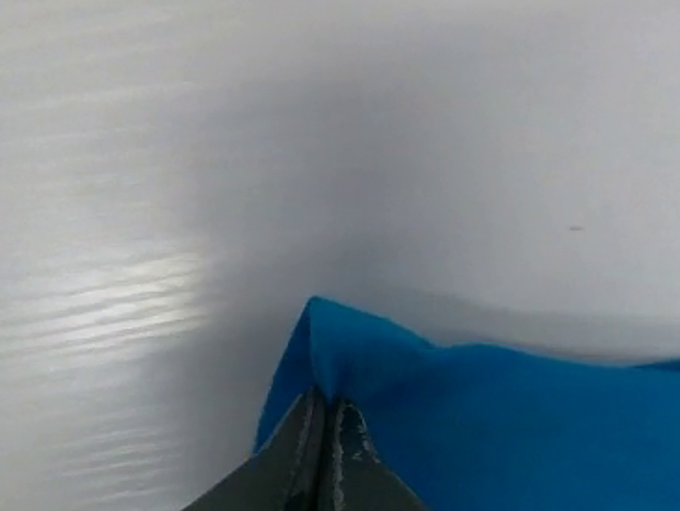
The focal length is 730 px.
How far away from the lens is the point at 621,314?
0.561 feet

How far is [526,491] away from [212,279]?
0.283ft

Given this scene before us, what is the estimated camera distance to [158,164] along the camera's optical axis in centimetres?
15.8

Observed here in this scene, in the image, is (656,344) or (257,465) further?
(656,344)

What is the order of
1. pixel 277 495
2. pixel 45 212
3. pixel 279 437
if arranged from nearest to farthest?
pixel 277 495 < pixel 279 437 < pixel 45 212

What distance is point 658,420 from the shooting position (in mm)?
165

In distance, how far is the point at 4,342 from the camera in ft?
0.509

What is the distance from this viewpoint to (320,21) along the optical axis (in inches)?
6.38

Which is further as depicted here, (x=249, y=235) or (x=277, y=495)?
(x=249, y=235)

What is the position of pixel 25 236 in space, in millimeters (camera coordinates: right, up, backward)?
(-66, 4, -155)

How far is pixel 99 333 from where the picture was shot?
0.157m

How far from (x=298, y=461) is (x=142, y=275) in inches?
2.83

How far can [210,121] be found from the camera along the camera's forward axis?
0.524 feet

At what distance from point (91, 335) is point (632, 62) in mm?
137

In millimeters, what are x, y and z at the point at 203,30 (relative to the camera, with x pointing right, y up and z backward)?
(-29, 47, -159)

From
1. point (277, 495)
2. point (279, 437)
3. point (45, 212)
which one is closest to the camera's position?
point (277, 495)

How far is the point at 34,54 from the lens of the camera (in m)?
0.155

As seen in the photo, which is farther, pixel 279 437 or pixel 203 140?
pixel 203 140

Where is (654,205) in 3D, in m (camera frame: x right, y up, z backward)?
(0.075, 0.012, -0.172)

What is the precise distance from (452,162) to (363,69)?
0.028m

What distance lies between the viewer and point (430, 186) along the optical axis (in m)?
0.165

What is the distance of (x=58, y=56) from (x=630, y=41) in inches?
4.98

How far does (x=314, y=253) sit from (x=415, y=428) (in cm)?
4.5
